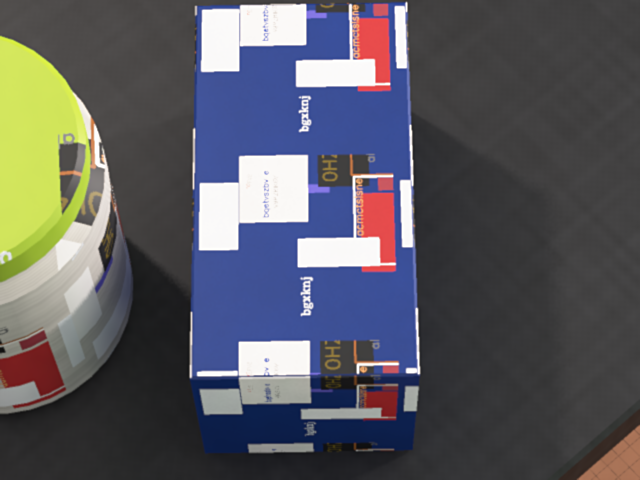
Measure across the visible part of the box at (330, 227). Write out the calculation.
Physical size ≈ 6.8 cm
Edges: (192, 229), (414, 226)
Apparent size = √((414 − 192)² + (229 − 226)²) = 222 px
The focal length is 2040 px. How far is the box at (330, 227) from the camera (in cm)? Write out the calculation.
Depth = focal length × physical size ÷ apparent size = 2040 × 6.8 ÷ 222 = 62.5 cm
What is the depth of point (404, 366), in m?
0.602
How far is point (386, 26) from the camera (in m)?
0.649
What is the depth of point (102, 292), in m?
0.635
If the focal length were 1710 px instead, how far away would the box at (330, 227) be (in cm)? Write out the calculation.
Depth = focal length × physical size ÷ apparent size = 1710 × 6.8 ÷ 222 = 52.4 cm
